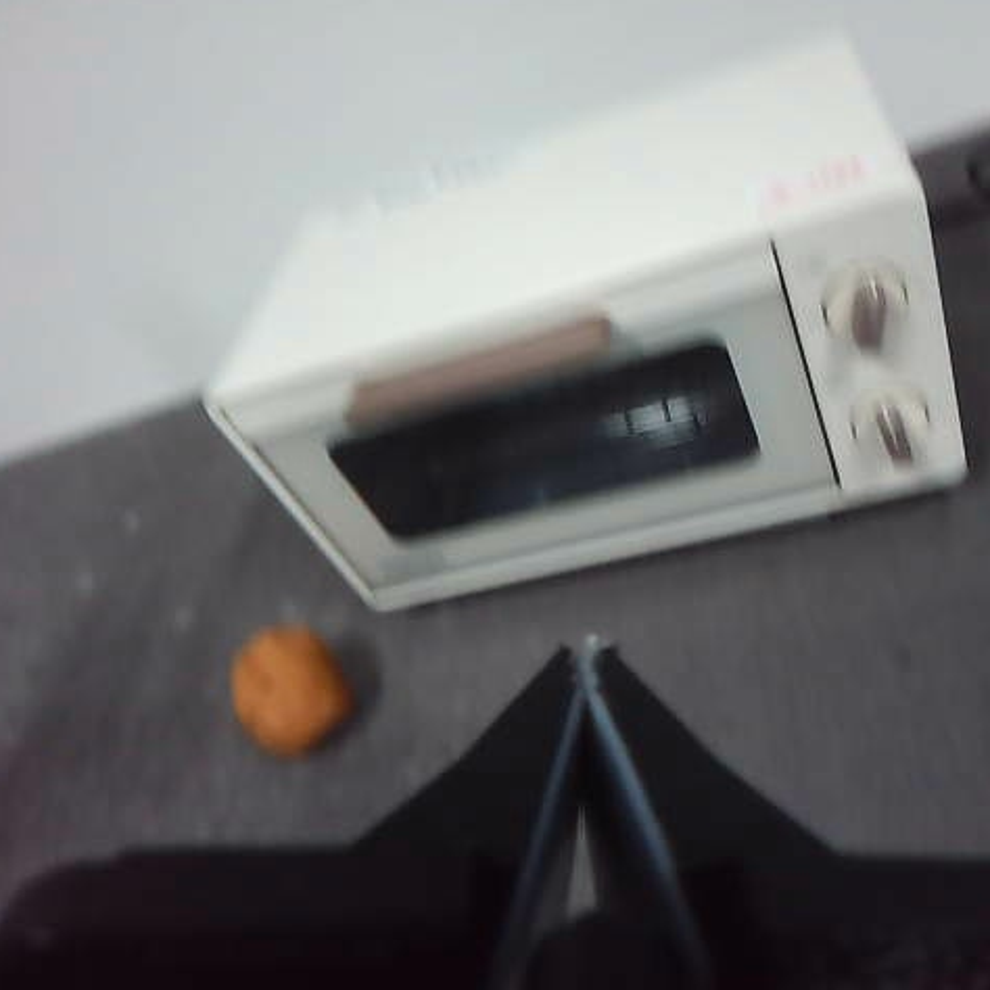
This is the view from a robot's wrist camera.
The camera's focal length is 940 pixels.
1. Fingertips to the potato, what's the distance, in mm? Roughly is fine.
~436 millimetres.
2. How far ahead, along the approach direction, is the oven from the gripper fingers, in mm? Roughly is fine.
~304 millimetres.
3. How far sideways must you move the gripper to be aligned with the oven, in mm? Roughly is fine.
3 millimetres right.
